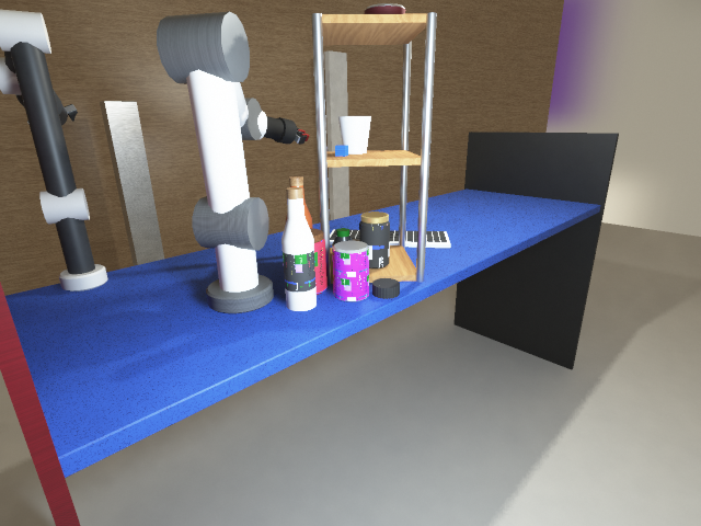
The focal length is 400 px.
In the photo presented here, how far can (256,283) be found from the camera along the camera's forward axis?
0.813m

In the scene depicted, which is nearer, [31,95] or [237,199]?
[237,199]

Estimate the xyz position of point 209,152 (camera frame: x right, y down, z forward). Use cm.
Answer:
(-24.0, -18.8, 69.0)

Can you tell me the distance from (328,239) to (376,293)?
6.07 inches

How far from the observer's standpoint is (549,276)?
188.2 cm

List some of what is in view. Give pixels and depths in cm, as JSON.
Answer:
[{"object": "cap", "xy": [386, 288], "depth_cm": 82.0}, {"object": "cup", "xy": [355, 133], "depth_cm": 92.6}, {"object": "jar", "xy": [376, 237], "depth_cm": 92.2}, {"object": "can", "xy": [351, 271], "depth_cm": 78.7}]

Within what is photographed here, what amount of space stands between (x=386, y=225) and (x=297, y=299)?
0.284m

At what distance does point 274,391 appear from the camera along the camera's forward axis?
5.893 ft

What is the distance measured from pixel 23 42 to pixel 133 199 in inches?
69.09

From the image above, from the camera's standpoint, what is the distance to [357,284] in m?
0.798

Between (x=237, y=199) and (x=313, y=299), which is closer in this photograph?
(x=237, y=199)

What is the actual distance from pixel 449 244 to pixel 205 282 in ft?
2.141

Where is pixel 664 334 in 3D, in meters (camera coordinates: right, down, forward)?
(1.709, 0.391, 2.204)

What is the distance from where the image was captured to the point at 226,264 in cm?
76.8

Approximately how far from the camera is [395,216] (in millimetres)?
1525

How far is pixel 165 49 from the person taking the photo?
625mm

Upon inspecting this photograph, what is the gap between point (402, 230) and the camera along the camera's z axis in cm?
110.7
